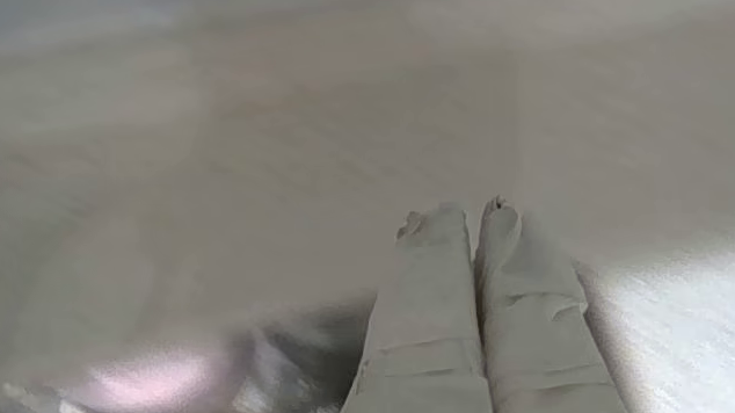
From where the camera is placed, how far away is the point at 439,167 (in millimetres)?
316

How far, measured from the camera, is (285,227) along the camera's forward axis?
0.318m

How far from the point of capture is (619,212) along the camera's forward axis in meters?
0.305

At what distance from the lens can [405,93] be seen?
0.330 meters

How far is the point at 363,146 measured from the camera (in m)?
0.320

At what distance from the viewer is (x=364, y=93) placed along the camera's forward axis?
0.329m

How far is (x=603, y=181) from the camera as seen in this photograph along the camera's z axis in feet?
1.017

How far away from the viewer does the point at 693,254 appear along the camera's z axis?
298mm

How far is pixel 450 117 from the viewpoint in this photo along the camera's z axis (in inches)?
12.84
